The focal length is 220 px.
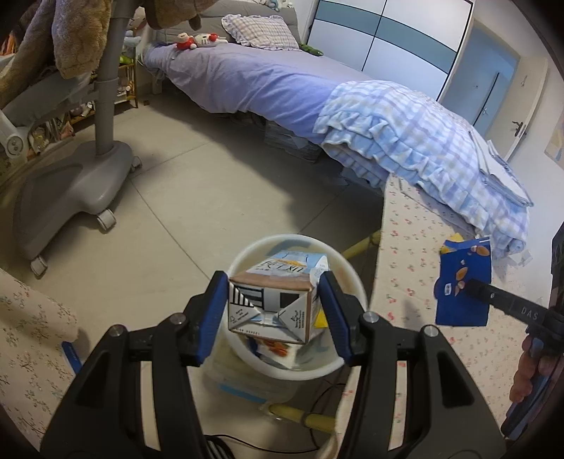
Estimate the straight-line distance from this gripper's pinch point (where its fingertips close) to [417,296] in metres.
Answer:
0.270

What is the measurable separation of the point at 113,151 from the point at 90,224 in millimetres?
270

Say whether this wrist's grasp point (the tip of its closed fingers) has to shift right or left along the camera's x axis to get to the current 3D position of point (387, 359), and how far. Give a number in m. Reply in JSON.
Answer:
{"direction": "right", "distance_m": 0.036}

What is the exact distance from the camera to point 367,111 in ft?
1.477

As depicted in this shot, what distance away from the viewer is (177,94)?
4.152 feet

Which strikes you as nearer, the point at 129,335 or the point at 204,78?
the point at 129,335

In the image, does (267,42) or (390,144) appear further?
(267,42)

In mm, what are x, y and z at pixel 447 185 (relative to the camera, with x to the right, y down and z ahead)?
(405, -84, 380)

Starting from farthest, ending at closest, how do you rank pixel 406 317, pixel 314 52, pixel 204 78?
pixel 314 52, pixel 204 78, pixel 406 317

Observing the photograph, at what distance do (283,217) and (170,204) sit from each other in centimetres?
38.5

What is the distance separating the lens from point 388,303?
0.250m

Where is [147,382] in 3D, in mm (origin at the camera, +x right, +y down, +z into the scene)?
(-290, 368, 333)

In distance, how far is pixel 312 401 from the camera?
0.382m

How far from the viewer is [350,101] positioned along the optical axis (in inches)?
18.94

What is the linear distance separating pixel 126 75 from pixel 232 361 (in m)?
1.631

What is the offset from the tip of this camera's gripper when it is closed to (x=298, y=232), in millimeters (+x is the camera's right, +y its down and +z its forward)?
(83, -3, 574)

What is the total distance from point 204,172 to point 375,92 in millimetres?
648

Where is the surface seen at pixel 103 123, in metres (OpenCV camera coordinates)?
(-0.568, -0.330, 0.501)

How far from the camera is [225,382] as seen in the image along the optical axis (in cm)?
29.6

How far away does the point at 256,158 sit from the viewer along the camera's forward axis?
905 mm

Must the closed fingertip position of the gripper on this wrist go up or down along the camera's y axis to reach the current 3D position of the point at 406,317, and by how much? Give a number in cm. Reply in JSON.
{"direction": "down", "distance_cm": 9.9}

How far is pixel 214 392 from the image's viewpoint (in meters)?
0.365

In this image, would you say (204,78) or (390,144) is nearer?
(390,144)

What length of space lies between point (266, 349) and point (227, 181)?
647mm

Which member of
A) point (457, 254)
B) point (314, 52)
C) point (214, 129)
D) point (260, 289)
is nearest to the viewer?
point (260, 289)

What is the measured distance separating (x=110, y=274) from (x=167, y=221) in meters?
0.246

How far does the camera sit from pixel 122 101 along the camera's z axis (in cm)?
95.9
